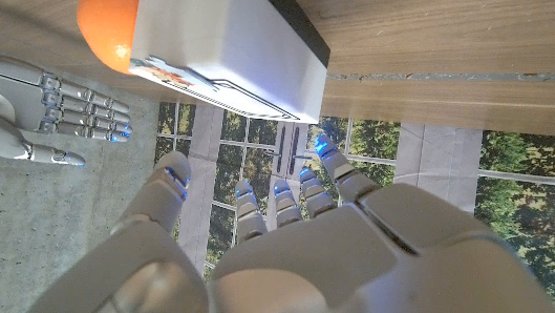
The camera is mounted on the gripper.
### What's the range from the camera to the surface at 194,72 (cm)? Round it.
About 18 centimetres from the camera.

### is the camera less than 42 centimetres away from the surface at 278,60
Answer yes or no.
yes

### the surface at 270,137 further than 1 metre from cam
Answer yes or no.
no

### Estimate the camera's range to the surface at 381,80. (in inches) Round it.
Looks like 13 inches.

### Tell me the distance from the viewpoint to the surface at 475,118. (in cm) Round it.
Roughly 40 centimetres from the viewpoint.

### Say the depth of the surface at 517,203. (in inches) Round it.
17 inches or so.

